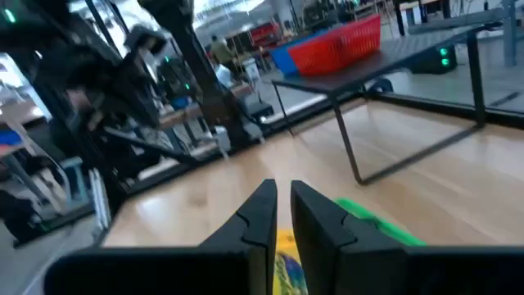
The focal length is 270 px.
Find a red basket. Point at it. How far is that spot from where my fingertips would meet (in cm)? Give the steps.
Where the fingertips would meet: pixel (286, 192), depth ≈ 10.9 cm
Red basket: pixel (324, 54), depth ≈ 44.1 cm
Ahead = object depth − fingertip depth = 44.1 − 10.9 = 33.2 cm
Right of the fingertips ≈ 9.5 cm
Down from the fingertips ≈ -17.1 cm
Straight-line distance = √(ahead² + right² + down²) = √(33.2² + 9.5² + (-17.1)²) = 38.5 cm
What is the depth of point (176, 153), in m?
0.717
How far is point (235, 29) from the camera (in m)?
3.717
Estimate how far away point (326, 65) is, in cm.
45.3
